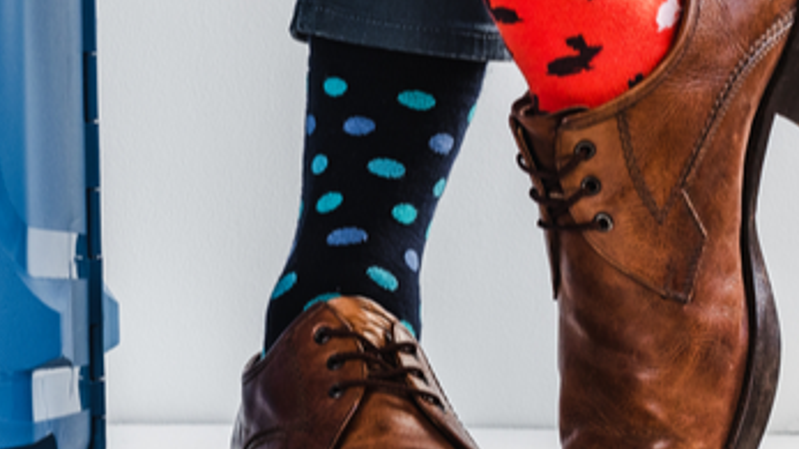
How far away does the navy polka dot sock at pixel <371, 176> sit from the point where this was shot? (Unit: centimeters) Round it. 64 centimeters
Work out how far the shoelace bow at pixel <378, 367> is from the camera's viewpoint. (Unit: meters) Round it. 0.56 meters
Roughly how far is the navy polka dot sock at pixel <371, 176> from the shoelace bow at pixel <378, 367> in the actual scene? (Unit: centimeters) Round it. 12 centimeters
